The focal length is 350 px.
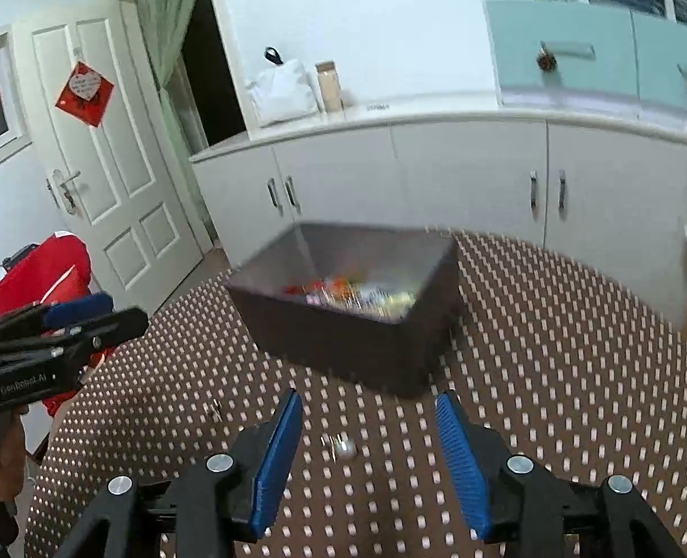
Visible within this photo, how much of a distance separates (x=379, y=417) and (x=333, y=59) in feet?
4.353

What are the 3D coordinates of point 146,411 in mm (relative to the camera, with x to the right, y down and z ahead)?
(-163, 103, 240)

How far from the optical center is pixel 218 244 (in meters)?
2.374

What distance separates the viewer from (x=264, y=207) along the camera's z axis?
43.71 inches

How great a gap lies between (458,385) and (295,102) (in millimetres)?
1284

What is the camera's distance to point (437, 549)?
122 millimetres

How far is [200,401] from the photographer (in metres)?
0.238

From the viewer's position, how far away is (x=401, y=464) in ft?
0.545

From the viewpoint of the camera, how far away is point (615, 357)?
0.179 m

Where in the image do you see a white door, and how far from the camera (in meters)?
(102, 168), 1.470 meters

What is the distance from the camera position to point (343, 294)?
29.5 cm

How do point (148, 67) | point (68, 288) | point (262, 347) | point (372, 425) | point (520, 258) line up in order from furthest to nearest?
1. point (148, 67)
2. point (68, 288)
3. point (520, 258)
4. point (262, 347)
5. point (372, 425)

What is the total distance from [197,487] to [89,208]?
188.7 cm

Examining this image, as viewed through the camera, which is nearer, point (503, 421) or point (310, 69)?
point (503, 421)

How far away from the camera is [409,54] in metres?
1.032

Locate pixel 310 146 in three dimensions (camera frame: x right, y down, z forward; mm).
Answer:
(-94, -361, 913)

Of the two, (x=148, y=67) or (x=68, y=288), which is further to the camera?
(x=148, y=67)

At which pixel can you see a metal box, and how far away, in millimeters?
(357, 338), 190 millimeters

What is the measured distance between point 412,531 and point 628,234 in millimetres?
850
